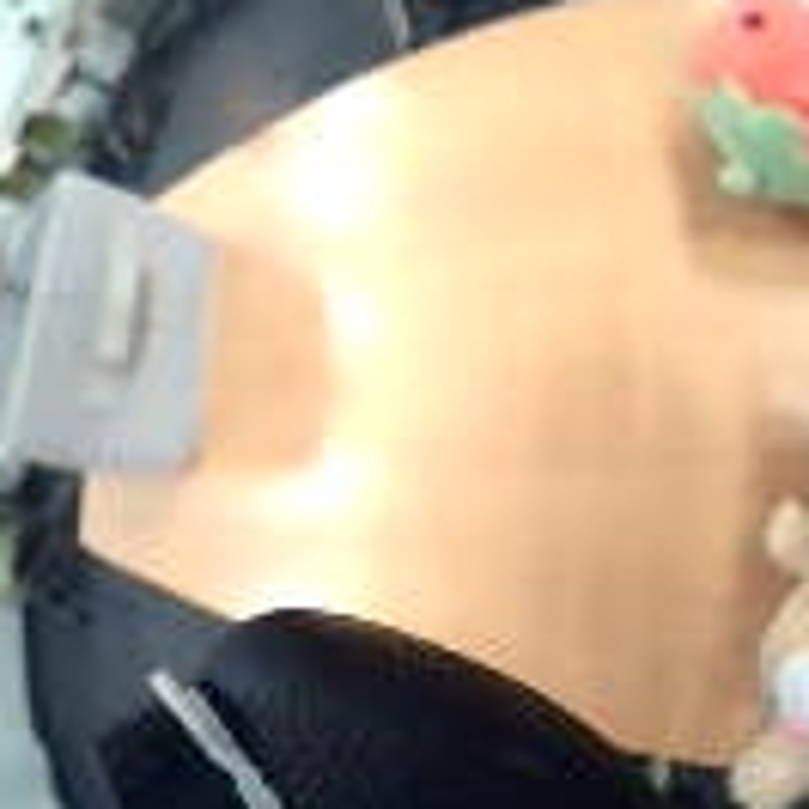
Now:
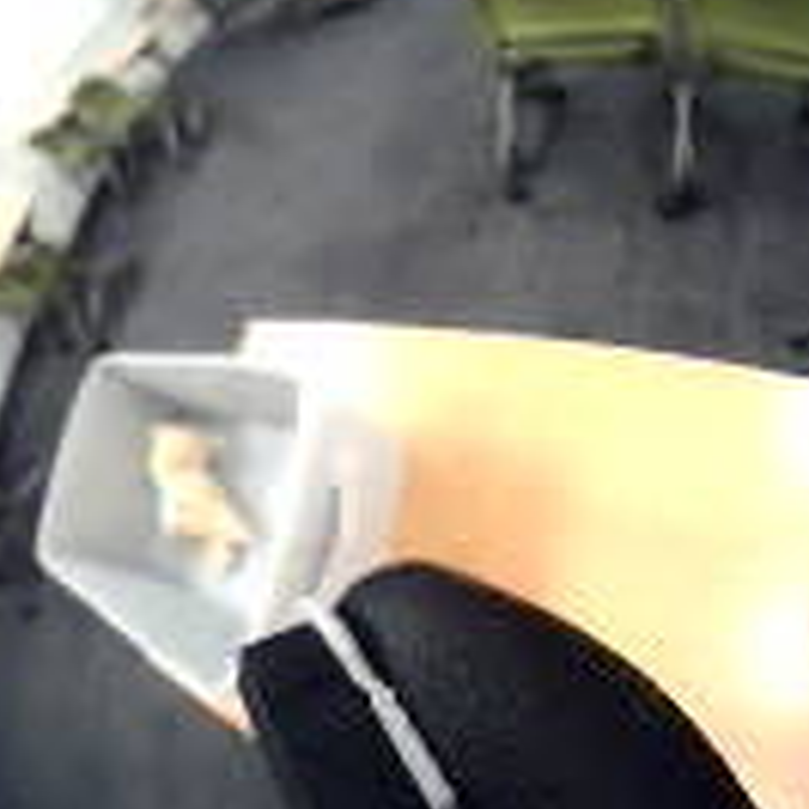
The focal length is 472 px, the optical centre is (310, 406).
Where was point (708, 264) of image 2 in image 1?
hidden
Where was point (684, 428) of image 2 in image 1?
[468, 124]
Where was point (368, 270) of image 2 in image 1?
hidden
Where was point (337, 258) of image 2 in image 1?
hidden
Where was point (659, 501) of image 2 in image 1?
[457, 201]
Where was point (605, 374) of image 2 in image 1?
[382, 118]
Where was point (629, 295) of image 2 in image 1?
hidden
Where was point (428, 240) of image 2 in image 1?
hidden
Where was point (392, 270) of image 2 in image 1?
hidden
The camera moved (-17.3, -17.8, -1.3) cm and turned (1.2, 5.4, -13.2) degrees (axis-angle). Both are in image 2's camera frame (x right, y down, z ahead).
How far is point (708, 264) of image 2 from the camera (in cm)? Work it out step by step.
Same point in image 1: hidden, so can't triangulate
Depth: about 93.4 cm
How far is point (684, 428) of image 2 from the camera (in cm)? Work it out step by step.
Same point in image 1: (468, 124)
Lens distortion: too large to triangulate
Depth: about 31.0 cm
